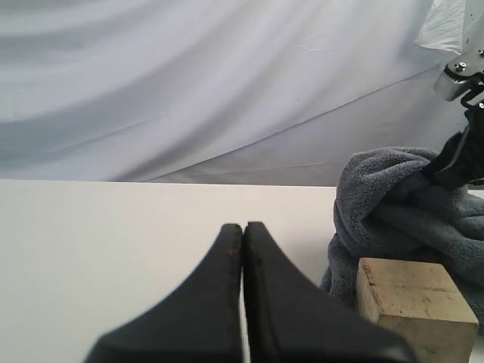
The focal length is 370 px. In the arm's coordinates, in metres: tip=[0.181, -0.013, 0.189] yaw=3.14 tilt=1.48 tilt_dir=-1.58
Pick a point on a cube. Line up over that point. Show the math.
Cube: at (413, 303)
Where the gripper would land: below the image
Gap right in the image ≈ 0.093 m
Gap up in the image ≈ 0.054 m
Image right, in the arm's axes = (cos(yaw), sin(yaw)) = (cos(3.14), sin(3.14)) = (-1.000, 0.002)
Image up, in the arm's axes = (-sin(yaw), cos(yaw)) = (-0.002, -1.000)
Move = gap right × image right + gap up × image up = 0.093 × (-1.000, 0.002) + 0.054 × (-0.002, -1.000) = (-0.093, -0.054) m
Goal = tip + move = (0.181, -0.013) + (-0.093, -0.054) = (0.088, -0.067) m
Length of the move = √((-0.093)² + (-0.054)²) = 0.108 m
Lined up before the move (within 0.02 m)? 0.108 ≥ 0.02, so no
